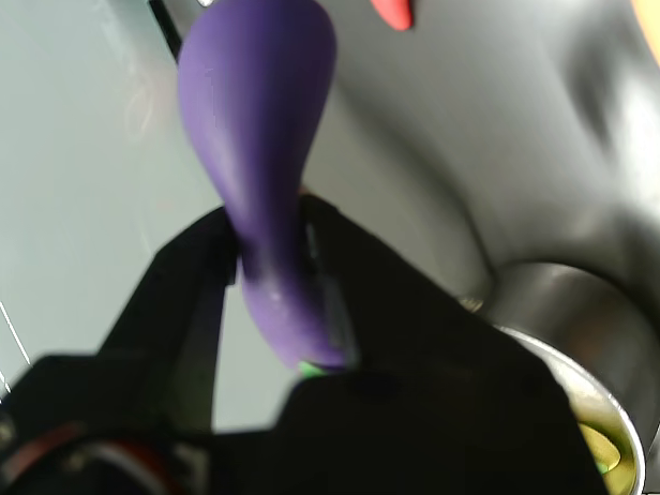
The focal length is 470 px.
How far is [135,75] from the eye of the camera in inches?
22.09

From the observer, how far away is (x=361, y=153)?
38.7cm

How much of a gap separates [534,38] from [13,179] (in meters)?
0.62

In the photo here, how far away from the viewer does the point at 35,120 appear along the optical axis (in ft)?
1.69

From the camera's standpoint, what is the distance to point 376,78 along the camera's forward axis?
337 millimetres

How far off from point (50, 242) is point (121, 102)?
0.21 m

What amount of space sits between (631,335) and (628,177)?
92mm

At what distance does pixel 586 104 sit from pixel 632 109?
3.1 centimetres

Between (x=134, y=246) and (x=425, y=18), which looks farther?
(x=134, y=246)

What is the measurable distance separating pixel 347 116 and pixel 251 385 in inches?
13.56

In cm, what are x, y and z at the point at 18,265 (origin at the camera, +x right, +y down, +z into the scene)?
(-42.1, 2.3, 50.7)

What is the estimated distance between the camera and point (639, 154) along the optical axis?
0.685ft

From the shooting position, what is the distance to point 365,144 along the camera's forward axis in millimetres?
378

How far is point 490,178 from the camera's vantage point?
302 mm

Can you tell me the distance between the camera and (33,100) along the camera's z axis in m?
0.52

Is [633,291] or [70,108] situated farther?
[70,108]

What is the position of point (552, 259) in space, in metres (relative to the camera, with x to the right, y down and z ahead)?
(0.154, 0.008, 0.289)

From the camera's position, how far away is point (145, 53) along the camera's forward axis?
566mm

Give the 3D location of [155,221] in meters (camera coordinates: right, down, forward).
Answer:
(-0.222, -0.034, 0.561)

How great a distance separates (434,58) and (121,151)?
1.426ft

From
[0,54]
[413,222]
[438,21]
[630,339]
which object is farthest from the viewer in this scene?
[0,54]

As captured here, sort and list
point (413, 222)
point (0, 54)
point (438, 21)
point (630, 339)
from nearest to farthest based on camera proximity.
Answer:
1. point (630, 339)
2. point (438, 21)
3. point (413, 222)
4. point (0, 54)
